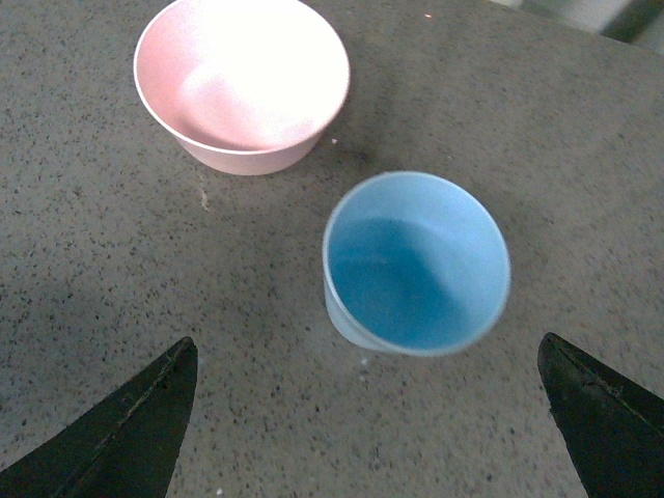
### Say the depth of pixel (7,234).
8.5 inches

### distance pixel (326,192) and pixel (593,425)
7.6 inches

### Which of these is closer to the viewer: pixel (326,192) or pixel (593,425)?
pixel (593,425)

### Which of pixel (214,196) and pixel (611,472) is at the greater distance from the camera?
pixel (214,196)

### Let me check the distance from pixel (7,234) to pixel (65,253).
1.3 inches

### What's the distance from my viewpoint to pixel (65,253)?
8.6 inches

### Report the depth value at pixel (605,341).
9.6 inches

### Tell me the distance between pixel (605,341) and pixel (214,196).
9.7 inches

